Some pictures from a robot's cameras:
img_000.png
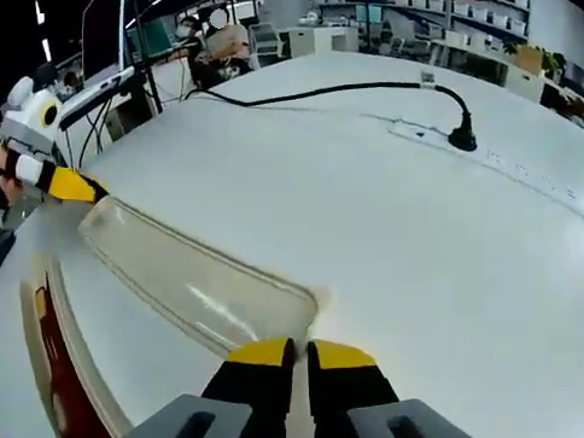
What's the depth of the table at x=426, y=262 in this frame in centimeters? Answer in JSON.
{"estimate_cm": 14.6}

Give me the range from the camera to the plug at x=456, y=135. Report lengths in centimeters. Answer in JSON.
{"estimate_cm": 23.6}

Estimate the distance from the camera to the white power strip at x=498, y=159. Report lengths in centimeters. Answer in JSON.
{"estimate_cm": 22.0}

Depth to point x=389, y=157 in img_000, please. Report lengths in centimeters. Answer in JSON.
{"estimate_cm": 23.4}

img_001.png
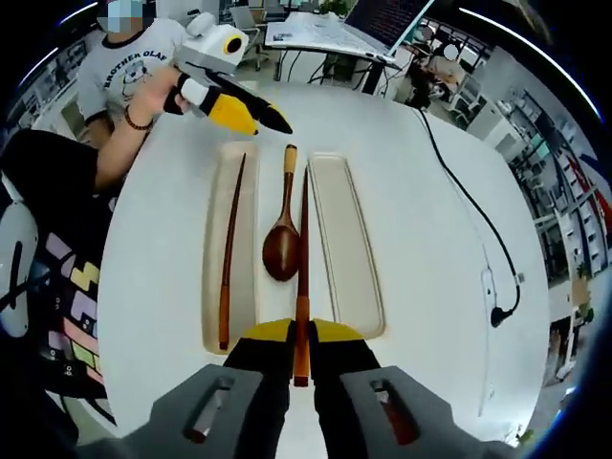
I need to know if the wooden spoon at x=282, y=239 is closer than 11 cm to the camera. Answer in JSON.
{"estimate": false}

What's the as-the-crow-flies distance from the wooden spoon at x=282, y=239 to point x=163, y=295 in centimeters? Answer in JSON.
{"estimate_cm": 14.3}

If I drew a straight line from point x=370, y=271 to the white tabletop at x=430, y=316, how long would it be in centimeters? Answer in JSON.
{"estimate_cm": 10.6}

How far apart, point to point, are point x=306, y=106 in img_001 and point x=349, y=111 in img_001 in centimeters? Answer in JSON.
{"estimate_cm": 8.6}

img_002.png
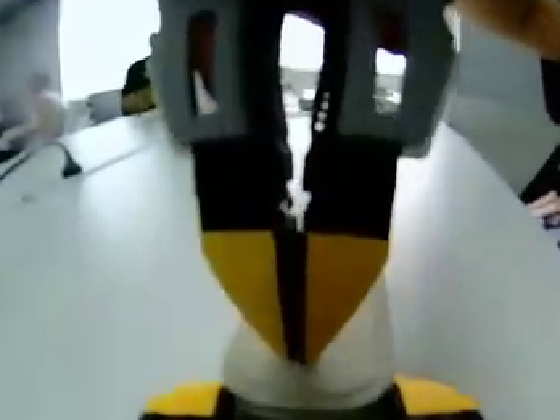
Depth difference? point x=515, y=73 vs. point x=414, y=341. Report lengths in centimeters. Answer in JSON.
{"estimate_cm": 154.5}

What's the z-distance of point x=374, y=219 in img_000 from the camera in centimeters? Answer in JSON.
{"estimate_cm": 17.9}

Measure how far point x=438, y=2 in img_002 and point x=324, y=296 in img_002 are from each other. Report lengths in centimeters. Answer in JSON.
{"estimate_cm": 8.2}

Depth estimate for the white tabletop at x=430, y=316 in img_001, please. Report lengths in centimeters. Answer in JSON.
{"estimate_cm": 19.9}

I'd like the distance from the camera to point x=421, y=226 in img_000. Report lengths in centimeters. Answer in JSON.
{"estimate_cm": 16.8}

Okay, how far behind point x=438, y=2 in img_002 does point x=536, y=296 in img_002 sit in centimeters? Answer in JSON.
{"estimate_cm": 8.6}

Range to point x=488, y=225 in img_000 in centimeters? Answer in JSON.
{"estimate_cm": 15.9}

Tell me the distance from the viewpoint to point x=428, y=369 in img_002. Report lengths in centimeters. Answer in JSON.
{"estimate_cm": 11.8}

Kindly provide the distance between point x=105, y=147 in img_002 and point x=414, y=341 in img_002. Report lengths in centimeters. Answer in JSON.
{"estimate_cm": 69.1}

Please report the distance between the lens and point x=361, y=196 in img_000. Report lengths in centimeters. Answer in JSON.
{"estimate_cm": 19.7}

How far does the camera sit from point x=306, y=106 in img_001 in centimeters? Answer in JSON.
{"estimate_cm": 32.6}

